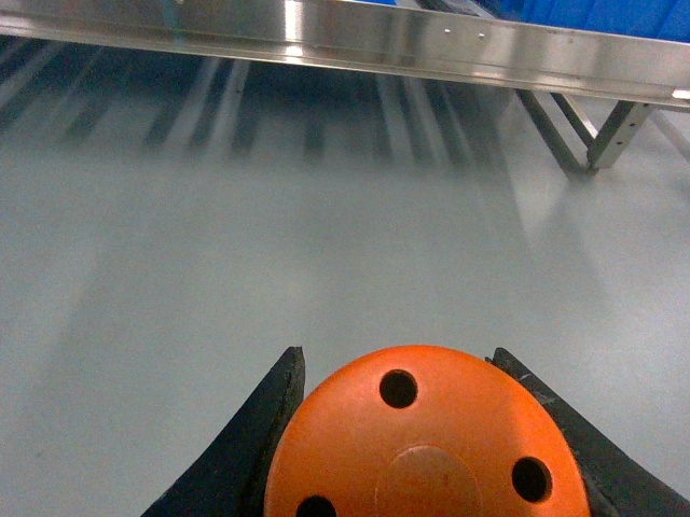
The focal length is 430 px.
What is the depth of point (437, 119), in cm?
121.5
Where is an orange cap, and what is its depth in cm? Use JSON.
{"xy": [421, 430], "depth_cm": 6.3}
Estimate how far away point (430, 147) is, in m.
1.115
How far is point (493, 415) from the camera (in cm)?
7.3
